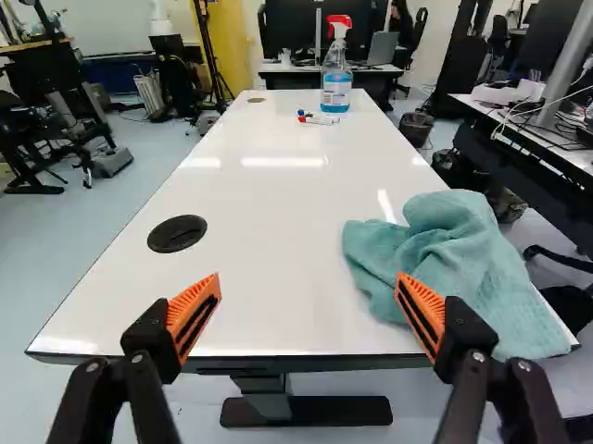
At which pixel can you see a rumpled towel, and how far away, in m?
(448,254), 0.218 m

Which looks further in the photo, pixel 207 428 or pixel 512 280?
pixel 207 428

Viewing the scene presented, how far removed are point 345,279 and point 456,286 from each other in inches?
4.81

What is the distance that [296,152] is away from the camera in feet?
1.893

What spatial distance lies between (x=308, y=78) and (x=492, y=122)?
4.496 feet

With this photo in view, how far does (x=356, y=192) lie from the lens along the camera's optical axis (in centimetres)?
44.1

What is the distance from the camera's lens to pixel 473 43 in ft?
8.016

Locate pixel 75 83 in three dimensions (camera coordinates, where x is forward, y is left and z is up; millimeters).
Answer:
(1721, 1885, 1215)

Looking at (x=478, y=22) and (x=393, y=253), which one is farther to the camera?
(x=478, y=22)

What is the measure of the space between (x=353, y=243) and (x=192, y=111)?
3589 millimetres

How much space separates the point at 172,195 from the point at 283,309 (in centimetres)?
33.6

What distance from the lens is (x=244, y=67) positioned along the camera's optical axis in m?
3.936

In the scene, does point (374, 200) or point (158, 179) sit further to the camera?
point (158, 179)

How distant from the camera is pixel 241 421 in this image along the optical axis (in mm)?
743

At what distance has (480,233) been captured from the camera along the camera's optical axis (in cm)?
22.5

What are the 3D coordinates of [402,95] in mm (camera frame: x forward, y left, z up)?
(3986, -1762, 2477)

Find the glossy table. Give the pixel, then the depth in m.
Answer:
(269,226), 0.369 m

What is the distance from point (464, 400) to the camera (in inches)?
3.41

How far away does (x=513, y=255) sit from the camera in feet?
0.815
